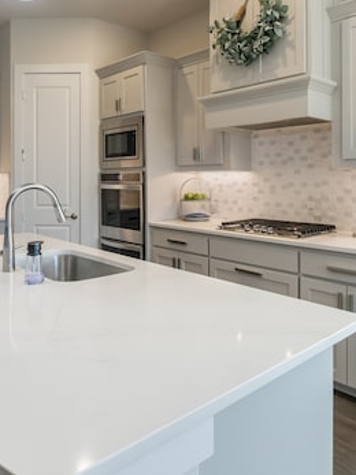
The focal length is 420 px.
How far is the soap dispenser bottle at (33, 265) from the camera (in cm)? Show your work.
Edges: (34, 240), (34, 284)
Physical size ≈ 17.1 cm
Size in the image = 284 - 240 = 44 px
Depth = focal length * physical size / size in the image = 420 * 17.1 / 44 = 163.2 cm
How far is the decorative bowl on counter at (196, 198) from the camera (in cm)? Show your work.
Edges: (195, 176), (195, 221)
Physical size ≈ 39.8 cm
Size in the image = 221 - 176 = 45 px
Depth = focal length * physical size / size in the image = 420 * 39.8 / 45 = 371.5 cm
